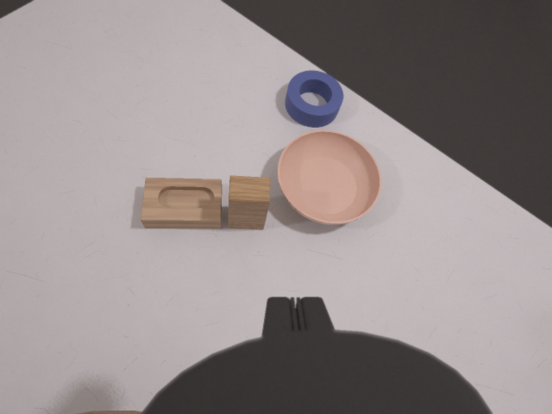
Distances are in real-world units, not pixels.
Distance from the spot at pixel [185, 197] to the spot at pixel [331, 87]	176 mm
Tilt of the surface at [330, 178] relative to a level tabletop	0 degrees
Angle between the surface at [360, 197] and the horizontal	36 degrees
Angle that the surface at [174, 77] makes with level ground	0 degrees
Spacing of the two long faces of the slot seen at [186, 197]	19 mm
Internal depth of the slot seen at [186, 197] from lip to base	6 mm
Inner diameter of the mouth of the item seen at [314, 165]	86 mm
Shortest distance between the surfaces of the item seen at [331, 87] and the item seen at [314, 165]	21 mm
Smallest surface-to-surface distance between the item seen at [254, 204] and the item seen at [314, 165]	14 mm
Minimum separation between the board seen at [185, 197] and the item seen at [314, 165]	47 mm
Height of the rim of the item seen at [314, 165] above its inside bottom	19 mm
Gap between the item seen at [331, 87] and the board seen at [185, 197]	102 mm
